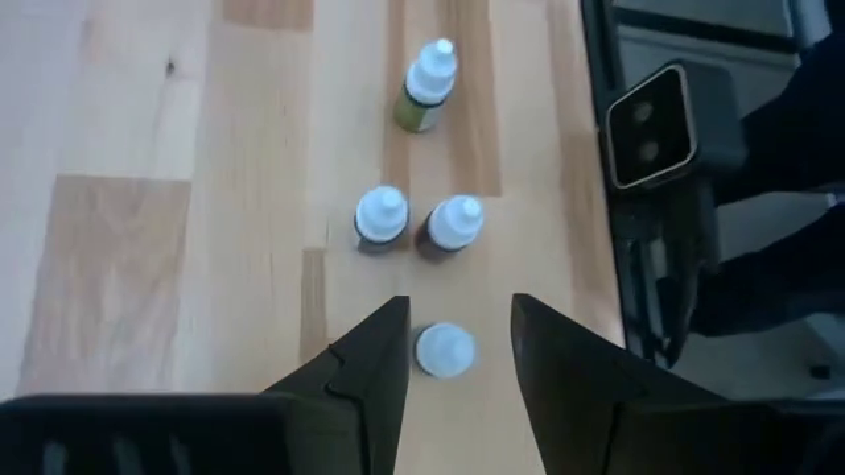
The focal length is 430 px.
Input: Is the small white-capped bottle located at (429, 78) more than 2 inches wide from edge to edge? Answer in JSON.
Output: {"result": false}
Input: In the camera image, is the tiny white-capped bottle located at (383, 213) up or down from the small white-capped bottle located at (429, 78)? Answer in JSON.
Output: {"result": "down"}
